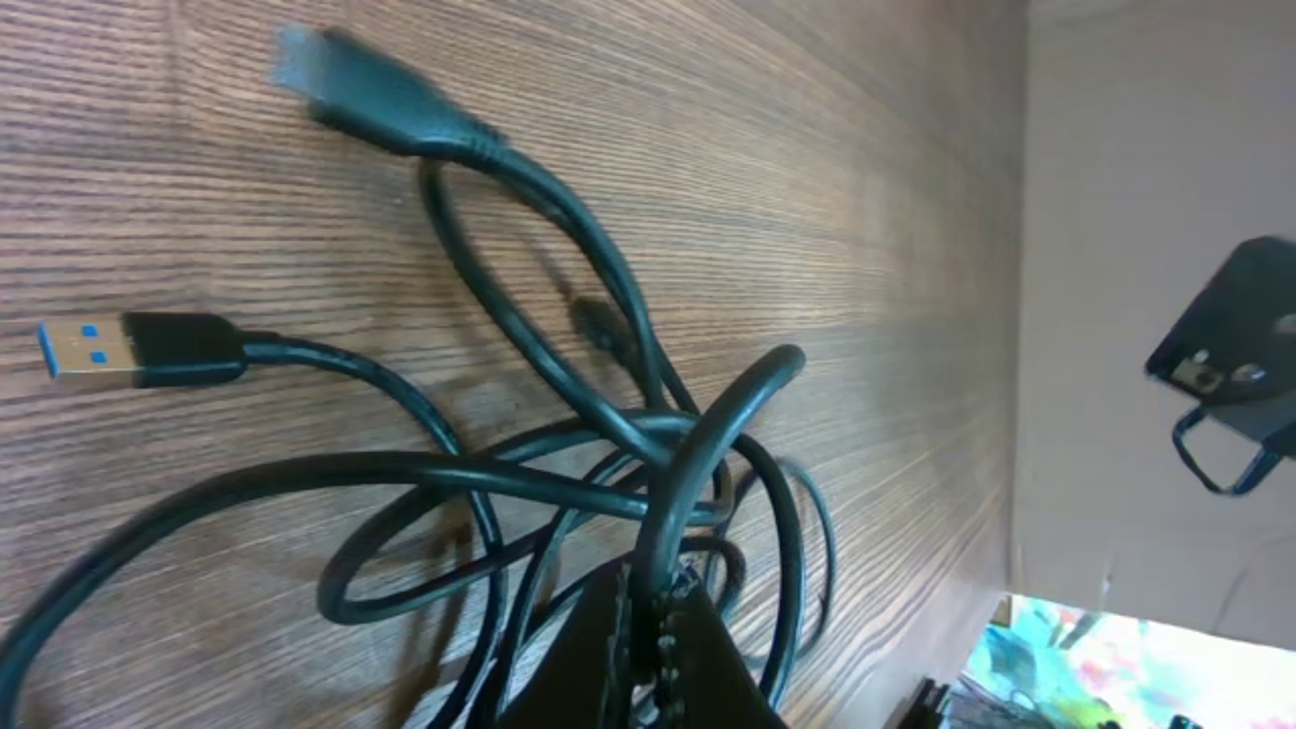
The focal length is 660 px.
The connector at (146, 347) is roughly 15 millimeters across.
